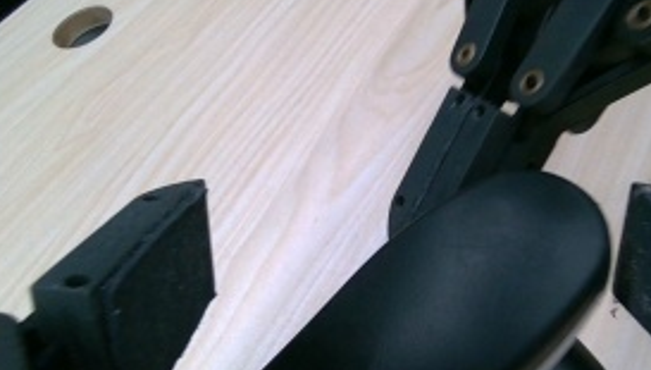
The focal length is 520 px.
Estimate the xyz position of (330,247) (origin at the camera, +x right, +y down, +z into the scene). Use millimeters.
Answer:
(3, 31, 261)

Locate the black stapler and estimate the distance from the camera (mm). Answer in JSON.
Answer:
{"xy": [435, 328], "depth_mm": 76}

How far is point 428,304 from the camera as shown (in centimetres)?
7.8

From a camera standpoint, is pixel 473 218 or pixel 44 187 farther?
pixel 44 187

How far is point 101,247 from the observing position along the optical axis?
8.0cm

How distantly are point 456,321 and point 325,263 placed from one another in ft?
0.600

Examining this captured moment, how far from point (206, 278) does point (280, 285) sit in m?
0.157

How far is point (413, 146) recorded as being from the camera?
0.932 ft

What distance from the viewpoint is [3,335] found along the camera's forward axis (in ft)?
0.222

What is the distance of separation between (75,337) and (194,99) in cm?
29.3

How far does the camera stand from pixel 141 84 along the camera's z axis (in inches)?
14.63

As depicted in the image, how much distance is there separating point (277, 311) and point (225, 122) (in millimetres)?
134

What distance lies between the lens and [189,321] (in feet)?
0.313

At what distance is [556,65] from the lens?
0.314 ft

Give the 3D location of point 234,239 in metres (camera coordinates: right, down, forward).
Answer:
(-0.047, 0.029, 0.278)

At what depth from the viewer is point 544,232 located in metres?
0.076

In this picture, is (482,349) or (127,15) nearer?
(482,349)

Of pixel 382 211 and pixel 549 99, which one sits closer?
pixel 549 99
